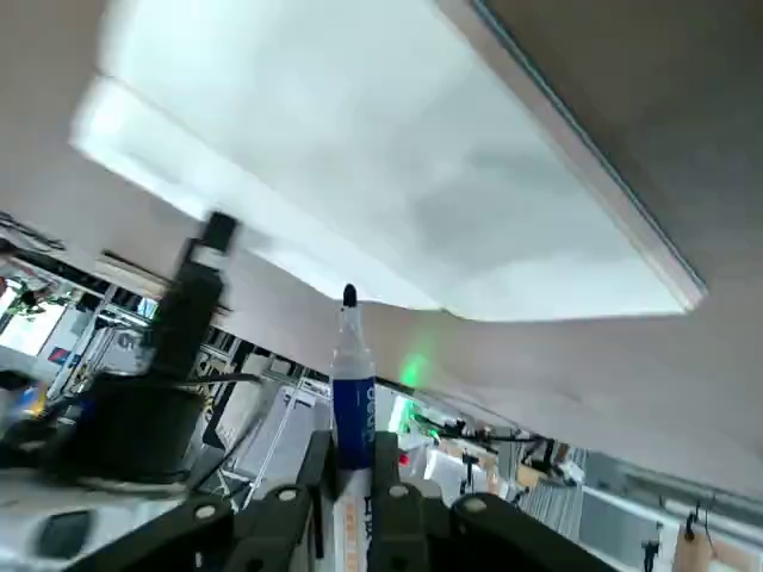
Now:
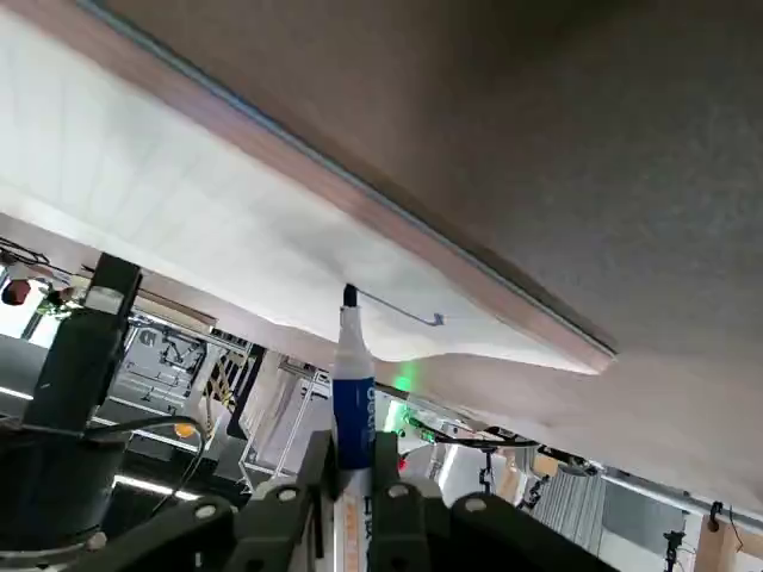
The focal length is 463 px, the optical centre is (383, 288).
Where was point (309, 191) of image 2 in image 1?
[540, 117]
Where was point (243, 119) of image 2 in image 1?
[517, 56]
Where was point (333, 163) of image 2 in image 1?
[561, 97]
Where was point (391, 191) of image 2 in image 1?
[595, 122]
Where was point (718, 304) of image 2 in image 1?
out of view
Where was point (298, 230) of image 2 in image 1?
[495, 160]
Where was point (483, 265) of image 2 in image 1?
[636, 193]
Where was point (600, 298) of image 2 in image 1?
[726, 220]
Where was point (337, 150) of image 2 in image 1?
[572, 86]
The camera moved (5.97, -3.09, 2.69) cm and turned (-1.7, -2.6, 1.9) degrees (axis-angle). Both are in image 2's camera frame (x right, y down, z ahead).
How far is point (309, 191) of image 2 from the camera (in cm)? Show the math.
Match in image 1: (540, 117)
Lens distortion: small
With the camera's turn undone = (540, 117) rotated by (1.7, 2.6, -1.9) degrees = (560, 93)
Disparity in x = 560 - 309 = 251 px
Pixels from centre = 560 - 383 = 177 px
Depth = (focal length * move right - pixels from centre * move ahead) / disparity = (463 * 5.97 - 177 * 2.69) / 251 = (2764.11 - 476.13) / 251 = 2287.98 / 251 = 9.1 cm
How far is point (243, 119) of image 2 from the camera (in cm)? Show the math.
Match in image 1: (517, 56)
Lens distortion: small
With the camera's turn undone = (517, 56) rotated by (1.7, 2.6, -1.9) degrees = (534, 30)
Disparity in x = 534 - 243 = 291 px
Pixels from centre = 534 - 383 = 151 px
Depth = (focal length * move right - pixels from centre * move ahead) / disparity = (463 * 5.97 - 151 * 2.69) / 291 = (2764.11 - 406.19) / 291 = 2357.92 / 291 = 8.1 cm
